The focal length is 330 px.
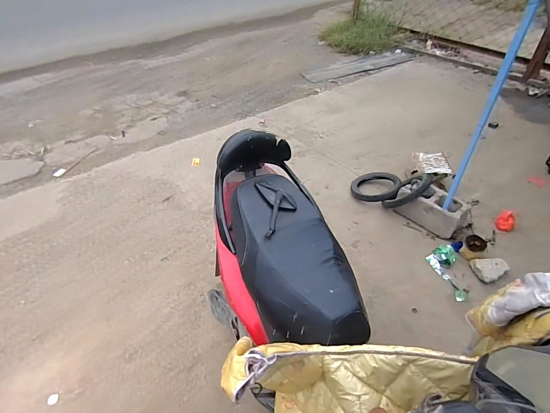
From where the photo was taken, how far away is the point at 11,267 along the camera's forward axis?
1.58 meters

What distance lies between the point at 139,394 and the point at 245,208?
836 millimetres

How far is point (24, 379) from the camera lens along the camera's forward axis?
1.25 metres

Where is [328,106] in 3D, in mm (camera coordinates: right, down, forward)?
(381, -717, 2377)

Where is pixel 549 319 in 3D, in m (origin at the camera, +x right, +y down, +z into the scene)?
(0.438, 0.180, 0.530)

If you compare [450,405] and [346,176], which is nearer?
[450,405]

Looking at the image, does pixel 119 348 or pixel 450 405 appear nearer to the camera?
pixel 450 405

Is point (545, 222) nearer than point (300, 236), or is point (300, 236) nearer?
point (300, 236)

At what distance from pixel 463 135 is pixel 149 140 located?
196.7 cm

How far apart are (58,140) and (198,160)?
41.24 inches

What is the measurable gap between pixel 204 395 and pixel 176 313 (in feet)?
1.19

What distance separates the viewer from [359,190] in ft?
5.98

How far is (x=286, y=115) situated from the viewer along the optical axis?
2.39m

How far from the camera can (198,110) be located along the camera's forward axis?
253.2 cm

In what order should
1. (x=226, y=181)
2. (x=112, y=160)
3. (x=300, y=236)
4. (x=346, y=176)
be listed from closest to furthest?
1. (x=300, y=236)
2. (x=226, y=181)
3. (x=346, y=176)
4. (x=112, y=160)

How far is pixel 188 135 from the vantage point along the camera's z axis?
232.2 centimetres

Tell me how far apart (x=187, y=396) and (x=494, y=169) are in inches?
70.03

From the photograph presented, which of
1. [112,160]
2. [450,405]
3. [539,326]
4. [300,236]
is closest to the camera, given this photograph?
[450,405]

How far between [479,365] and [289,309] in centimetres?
46.7

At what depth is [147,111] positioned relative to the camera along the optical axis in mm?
2531

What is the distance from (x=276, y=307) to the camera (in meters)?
0.90

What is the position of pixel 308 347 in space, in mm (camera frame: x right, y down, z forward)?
(80, 338, 794)

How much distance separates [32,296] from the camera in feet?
4.88
